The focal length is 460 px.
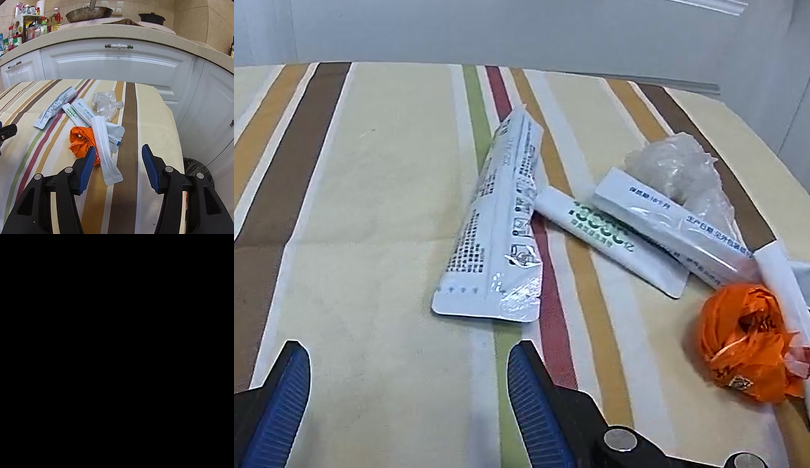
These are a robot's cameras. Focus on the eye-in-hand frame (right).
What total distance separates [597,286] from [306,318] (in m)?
0.131

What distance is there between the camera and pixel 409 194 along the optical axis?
0.783 feet

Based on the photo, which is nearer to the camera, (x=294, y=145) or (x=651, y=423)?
(x=651, y=423)

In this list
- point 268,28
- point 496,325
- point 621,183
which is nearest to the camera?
point 496,325

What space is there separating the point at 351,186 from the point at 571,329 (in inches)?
5.45

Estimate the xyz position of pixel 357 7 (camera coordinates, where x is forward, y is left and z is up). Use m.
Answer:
(0.411, 0.158, 0.237)

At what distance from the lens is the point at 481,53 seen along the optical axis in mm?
489

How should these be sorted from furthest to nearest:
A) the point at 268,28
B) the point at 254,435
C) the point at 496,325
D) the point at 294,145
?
1. the point at 268,28
2. the point at 294,145
3. the point at 496,325
4. the point at 254,435

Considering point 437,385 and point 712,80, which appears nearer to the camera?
point 437,385

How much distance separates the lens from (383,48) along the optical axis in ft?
1.482

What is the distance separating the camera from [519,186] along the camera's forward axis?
22.0 centimetres

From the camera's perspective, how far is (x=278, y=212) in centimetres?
21.3

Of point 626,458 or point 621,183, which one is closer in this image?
point 626,458

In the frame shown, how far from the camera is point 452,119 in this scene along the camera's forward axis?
0.303 m

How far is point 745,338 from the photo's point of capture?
174 millimetres

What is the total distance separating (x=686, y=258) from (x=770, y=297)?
57mm

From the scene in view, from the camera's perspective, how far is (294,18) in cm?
39.6

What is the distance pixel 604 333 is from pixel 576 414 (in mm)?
107

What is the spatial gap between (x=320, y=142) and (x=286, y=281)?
11.6cm

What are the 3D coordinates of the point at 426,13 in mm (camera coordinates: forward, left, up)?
(438, 90, 235)

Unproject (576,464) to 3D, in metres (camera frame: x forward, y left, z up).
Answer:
(0.074, -0.011, -0.040)

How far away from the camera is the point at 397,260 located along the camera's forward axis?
8.02 inches

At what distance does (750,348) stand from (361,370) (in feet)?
0.520
